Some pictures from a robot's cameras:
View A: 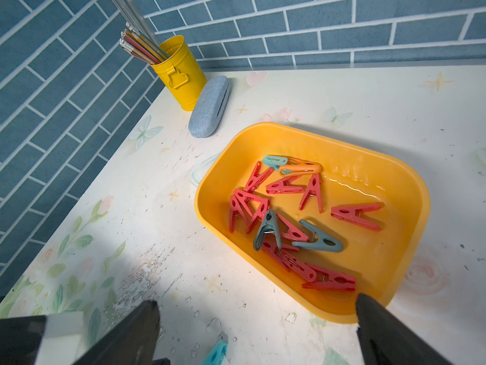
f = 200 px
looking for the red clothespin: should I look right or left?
right
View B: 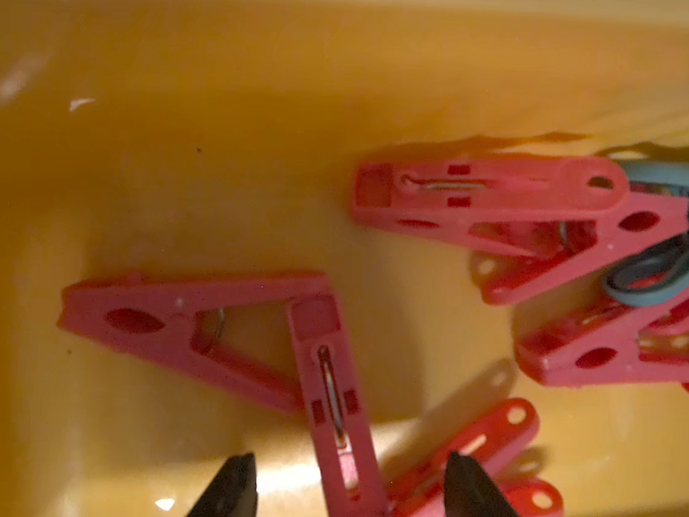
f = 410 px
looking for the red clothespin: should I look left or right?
right
